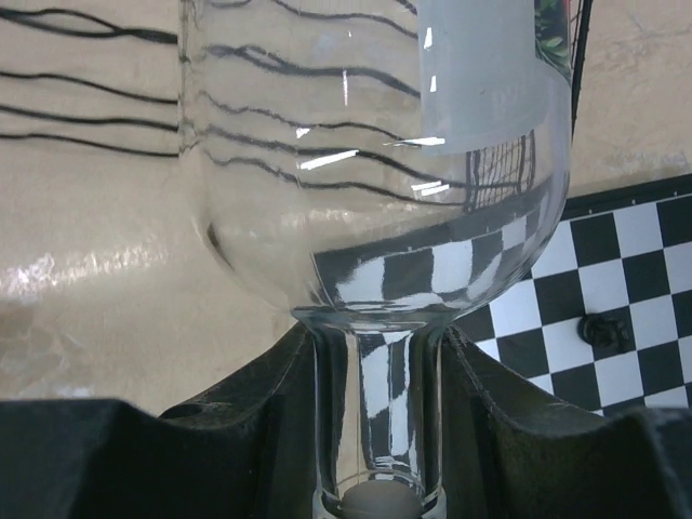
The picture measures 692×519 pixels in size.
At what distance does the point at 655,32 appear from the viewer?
0.351 m

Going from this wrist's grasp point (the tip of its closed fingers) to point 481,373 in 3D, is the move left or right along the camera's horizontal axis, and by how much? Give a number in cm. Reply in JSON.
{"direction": "right", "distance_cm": 1.8}

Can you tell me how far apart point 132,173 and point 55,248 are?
7.1 centimetres

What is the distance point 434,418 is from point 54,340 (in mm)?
307

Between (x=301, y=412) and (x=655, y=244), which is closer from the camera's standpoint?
(x=301, y=412)

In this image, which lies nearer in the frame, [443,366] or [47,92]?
[443,366]

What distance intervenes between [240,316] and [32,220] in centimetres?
14.9

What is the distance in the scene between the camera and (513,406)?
76 millimetres

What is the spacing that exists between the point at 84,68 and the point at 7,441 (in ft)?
1.169

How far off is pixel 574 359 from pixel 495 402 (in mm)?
297

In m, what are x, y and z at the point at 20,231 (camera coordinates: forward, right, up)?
(0.326, -0.215, 0.018)

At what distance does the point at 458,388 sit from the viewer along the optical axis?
0.098 meters

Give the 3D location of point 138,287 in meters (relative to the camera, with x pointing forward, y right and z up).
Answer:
(0.332, -0.141, -0.019)

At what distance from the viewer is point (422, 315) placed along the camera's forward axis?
0.109 metres

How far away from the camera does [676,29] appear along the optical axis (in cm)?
35.2

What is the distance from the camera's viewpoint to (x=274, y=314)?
34.0 cm

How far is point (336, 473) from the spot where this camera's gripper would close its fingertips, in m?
0.044

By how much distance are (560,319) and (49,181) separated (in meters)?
0.366

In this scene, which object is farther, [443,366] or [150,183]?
[150,183]

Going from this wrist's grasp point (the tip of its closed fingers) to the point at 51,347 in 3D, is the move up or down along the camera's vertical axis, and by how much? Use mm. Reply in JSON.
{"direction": "down", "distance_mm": 31}

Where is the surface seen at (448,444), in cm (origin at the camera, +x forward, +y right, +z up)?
(11.4, 2.5, -4.6)

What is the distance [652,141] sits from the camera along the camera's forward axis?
0.353 m

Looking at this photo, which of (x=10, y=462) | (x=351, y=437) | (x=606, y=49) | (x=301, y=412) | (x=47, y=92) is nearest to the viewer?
(x=10, y=462)

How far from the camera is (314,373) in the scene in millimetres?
107

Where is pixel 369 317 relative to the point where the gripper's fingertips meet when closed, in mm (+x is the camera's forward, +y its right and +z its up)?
(-37, -4, 15)

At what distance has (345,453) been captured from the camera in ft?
0.365

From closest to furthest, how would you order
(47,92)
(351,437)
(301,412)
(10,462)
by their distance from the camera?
(10,462) < (301,412) < (351,437) < (47,92)
